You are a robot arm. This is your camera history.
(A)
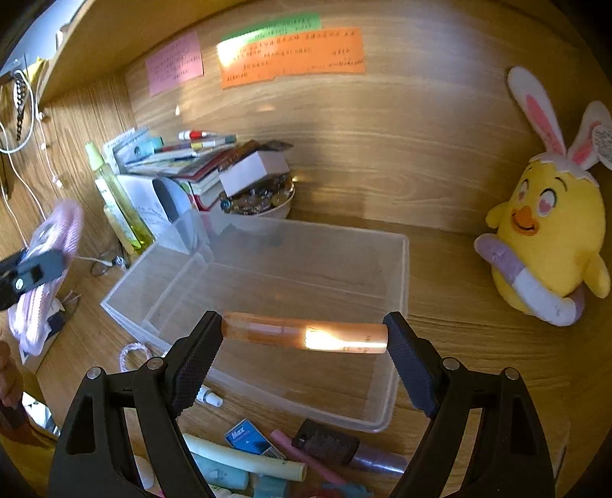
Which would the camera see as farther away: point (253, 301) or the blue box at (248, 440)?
Point (253, 301) sits farther back.
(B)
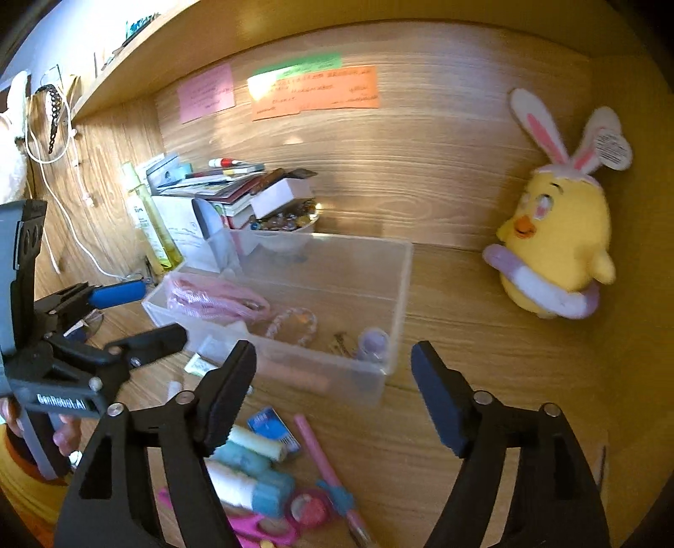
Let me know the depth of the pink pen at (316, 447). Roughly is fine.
That's 0.18 m.
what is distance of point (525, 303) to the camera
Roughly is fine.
It's about 0.24 m away.
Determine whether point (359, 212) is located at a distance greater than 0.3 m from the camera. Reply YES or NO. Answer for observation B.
YES
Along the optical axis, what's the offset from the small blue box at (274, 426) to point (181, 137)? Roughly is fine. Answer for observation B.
0.22 m more distance.
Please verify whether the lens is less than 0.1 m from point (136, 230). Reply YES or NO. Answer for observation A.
NO
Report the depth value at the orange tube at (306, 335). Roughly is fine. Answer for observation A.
It's about 0.11 m away.
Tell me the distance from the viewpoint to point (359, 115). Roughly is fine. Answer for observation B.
0.31 m, roughly.
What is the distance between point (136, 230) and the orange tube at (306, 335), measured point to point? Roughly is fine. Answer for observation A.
Just about 0.35 m.
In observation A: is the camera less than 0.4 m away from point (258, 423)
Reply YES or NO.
YES
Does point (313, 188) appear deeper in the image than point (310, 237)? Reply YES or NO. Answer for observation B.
YES
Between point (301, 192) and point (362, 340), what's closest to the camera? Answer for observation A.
Point (362, 340), by the look of it.
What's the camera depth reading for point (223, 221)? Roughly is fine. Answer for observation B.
0.37 m from the camera.
